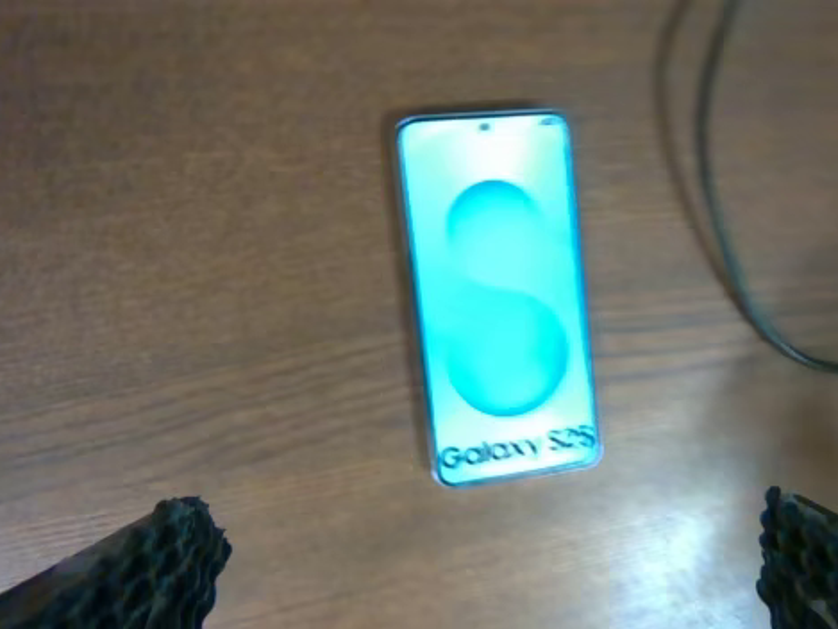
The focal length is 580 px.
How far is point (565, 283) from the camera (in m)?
0.239
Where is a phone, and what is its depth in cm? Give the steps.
Location: (485, 161)
Edges: (479, 113), (519, 473)
Span in pixels = √((519 − 479)² + (473 − 113)²) = 362 px
True span ≈ 14.6 cm
Distance = focal length × true span / span in pixels = 580 × 14.6 / 362 = 23.4 cm
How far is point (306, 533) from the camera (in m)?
0.228
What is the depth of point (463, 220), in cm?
22.8
